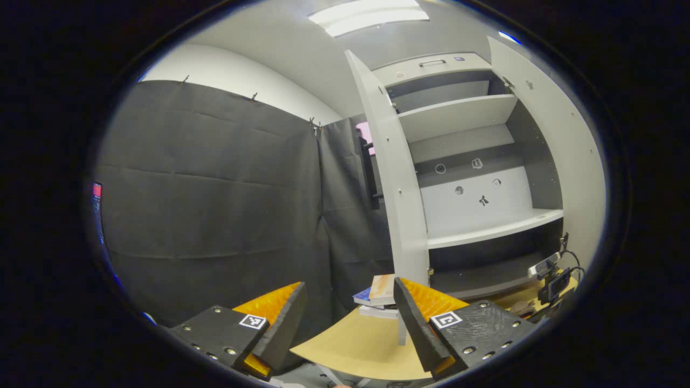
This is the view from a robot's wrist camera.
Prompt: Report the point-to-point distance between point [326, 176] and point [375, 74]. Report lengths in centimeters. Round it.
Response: ~90cm

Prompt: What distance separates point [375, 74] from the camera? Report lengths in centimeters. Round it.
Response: ~57cm

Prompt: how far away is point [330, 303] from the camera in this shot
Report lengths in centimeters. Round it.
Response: ~100cm

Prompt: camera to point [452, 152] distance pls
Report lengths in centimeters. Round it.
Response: ~61cm

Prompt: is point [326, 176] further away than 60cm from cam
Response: yes

